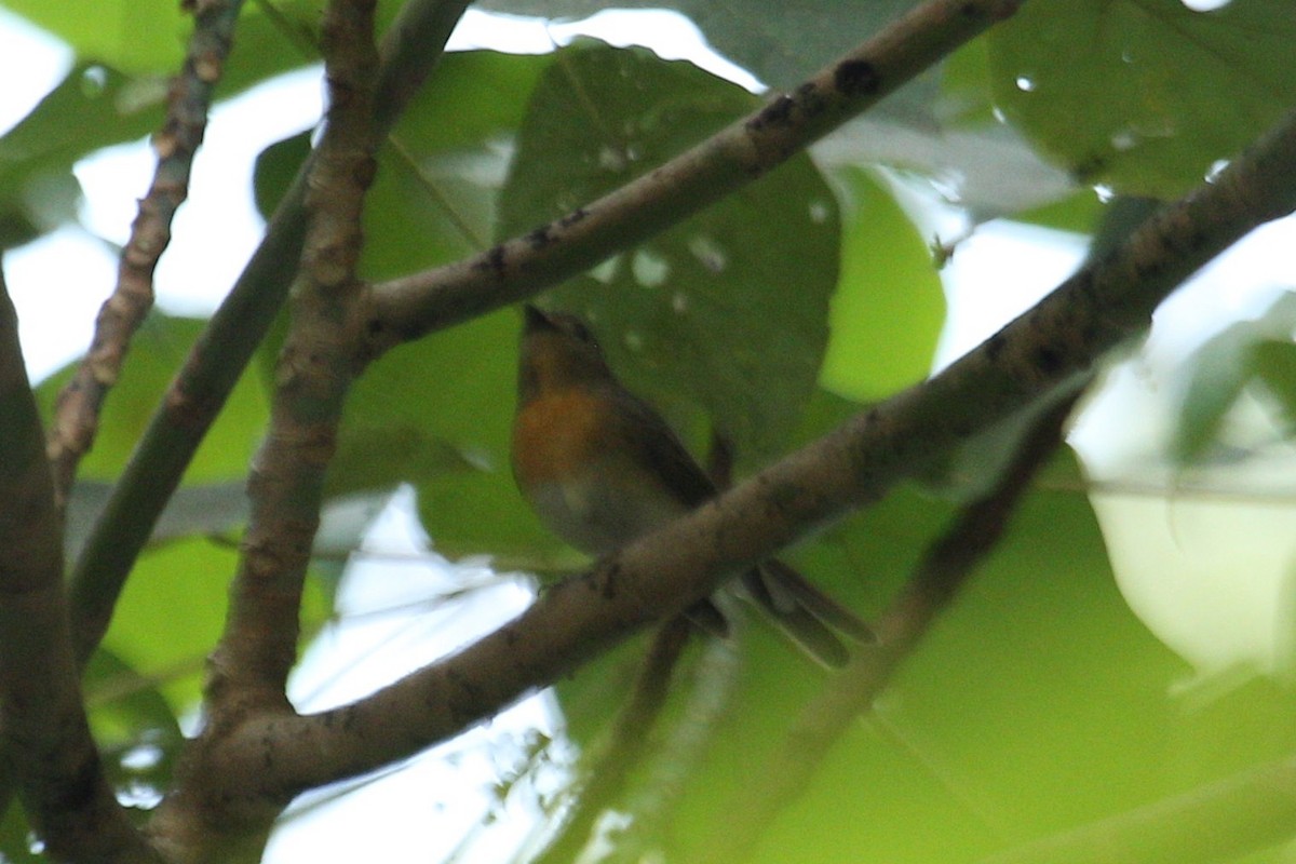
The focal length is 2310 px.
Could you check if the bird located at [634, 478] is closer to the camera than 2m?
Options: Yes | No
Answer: Yes
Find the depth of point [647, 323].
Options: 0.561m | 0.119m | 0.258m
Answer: 0.561m
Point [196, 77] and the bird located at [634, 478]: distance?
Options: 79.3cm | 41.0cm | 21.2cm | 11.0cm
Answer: 21.2cm
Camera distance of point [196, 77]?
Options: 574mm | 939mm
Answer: 574mm
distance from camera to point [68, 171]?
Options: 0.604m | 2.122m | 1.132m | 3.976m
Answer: 0.604m
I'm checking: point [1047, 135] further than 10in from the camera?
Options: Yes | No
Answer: Yes
